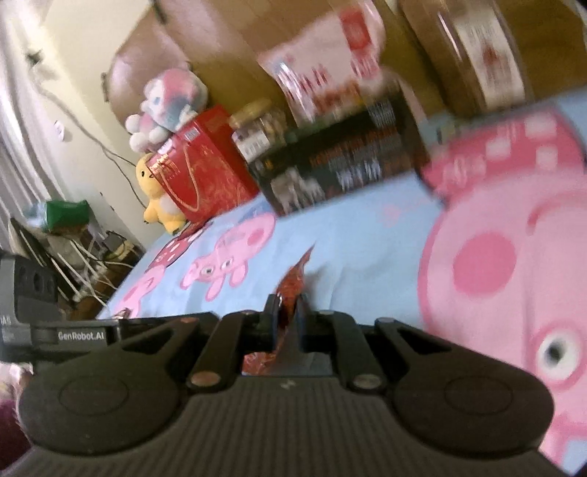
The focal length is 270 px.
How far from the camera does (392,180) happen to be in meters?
0.260

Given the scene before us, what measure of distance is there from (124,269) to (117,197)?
24.0 cm

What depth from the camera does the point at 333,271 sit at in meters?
0.205

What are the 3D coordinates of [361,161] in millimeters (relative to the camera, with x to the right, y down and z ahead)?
(74, -76, 262)

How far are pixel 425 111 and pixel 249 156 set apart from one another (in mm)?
310

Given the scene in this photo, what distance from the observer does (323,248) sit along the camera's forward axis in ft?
0.775

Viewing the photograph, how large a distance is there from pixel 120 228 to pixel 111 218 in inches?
1.92

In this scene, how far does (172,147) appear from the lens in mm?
491

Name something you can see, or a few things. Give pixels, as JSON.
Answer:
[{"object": "red-orange snack packet", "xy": [292, 290]}]

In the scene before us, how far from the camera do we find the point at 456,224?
16.2cm

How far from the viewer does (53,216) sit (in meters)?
0.657

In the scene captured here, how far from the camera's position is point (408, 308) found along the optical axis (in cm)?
14.0

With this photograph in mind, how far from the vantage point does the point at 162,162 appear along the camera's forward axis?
52.5cm

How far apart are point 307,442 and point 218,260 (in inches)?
13.07

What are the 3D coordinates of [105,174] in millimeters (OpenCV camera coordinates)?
(-603, -207, 745)

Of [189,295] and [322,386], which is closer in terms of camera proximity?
[322,386]

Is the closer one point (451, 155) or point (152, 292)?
point (451, 155)

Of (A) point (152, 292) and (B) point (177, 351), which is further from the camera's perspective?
(A) point (152, 292)
